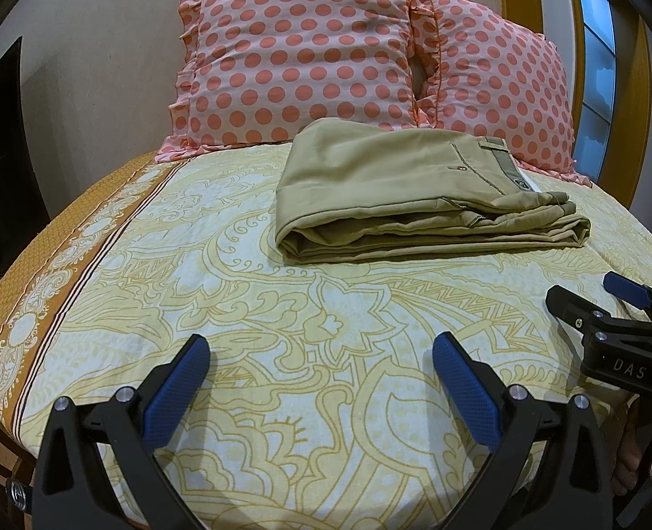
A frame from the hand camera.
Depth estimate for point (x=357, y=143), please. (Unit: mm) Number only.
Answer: 258
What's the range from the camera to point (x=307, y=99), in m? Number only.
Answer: 0.375
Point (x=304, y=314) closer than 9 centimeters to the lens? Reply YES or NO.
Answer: NO
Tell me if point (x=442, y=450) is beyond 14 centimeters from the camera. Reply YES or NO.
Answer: NO
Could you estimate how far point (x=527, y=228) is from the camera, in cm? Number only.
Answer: 18.0
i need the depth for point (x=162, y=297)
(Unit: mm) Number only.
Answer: 137
